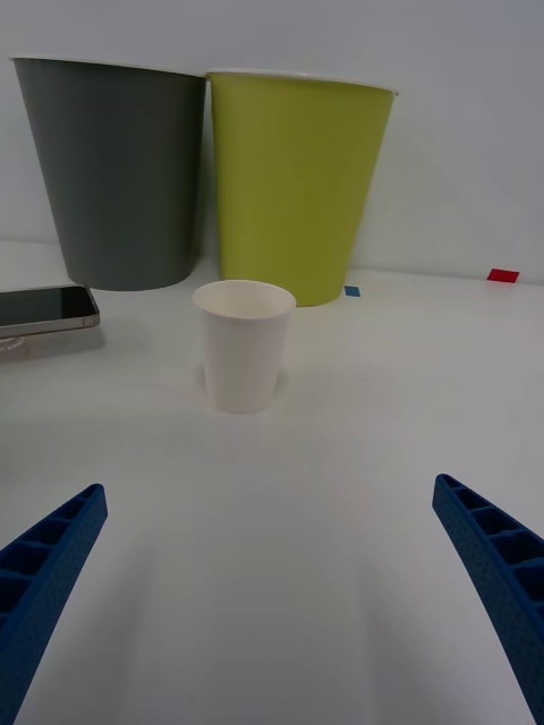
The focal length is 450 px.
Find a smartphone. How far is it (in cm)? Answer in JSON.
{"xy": [43, 308], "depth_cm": 37.9}
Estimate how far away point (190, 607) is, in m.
0.20
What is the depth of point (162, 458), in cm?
28.5
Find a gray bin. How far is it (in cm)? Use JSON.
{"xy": [119, 171], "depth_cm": 45.4}
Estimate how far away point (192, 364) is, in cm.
39.2
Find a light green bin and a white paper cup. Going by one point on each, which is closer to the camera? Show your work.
Light green bin: pixel (295, 182), depth ≈ 44.5 cm
White paper cup: pixel (243, 342), depth ≈ 29.0 cm
Comparison: 29.0 < 44.5
Answer: white paper cup
